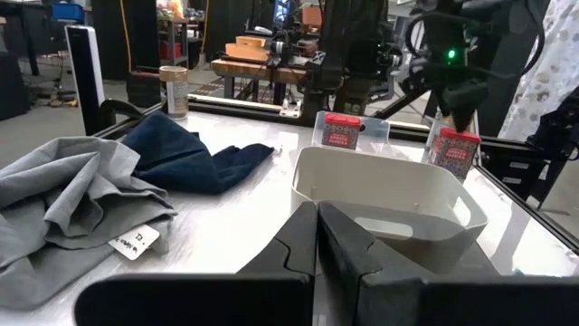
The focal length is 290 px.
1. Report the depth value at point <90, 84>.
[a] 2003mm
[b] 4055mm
a
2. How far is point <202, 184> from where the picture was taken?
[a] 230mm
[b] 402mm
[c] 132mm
b
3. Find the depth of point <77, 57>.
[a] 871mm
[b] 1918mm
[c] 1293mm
b
